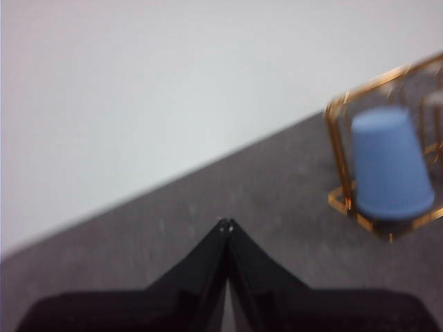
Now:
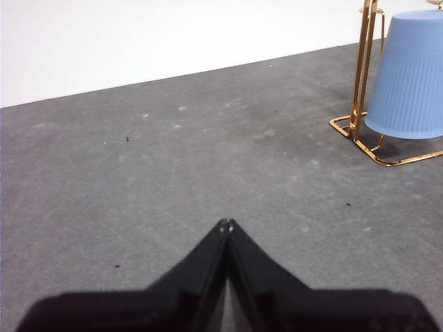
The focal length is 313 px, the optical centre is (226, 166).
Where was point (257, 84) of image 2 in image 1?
[254, 171]
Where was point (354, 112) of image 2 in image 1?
[346, 189]
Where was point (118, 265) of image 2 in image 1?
out of view
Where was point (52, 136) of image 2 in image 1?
[84, 269]
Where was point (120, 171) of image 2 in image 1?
hidden
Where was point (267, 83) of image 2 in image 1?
[263, 167]
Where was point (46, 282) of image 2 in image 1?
out of view
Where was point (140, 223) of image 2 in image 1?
out of view
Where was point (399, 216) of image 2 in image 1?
hidden
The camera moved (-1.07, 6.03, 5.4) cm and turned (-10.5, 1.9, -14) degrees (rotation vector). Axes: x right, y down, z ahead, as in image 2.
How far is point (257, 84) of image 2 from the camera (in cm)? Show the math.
In image 1: (254, 171)
Lens distortion: small
Corrected for the turn = (254, 171) rotated by (10.5, -1.9, 14) degrees = (249, 119)
Disparity in y = 119 - 84 = 35 px
Pixels from centre = 119 - 166 = -47 px
Depth = (focal length * move down - pixels from centre * move ahead) / disparity = (313 * 6.03 - (-47) * 5.4) / 35 = (1887.39 - (-253.8)) / 35 = 2141.19 / 35 = 61.2 cm
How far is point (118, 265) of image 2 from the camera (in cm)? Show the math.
In image 1: out of view, so can't triangulate
Depth ~ 27.8 cm
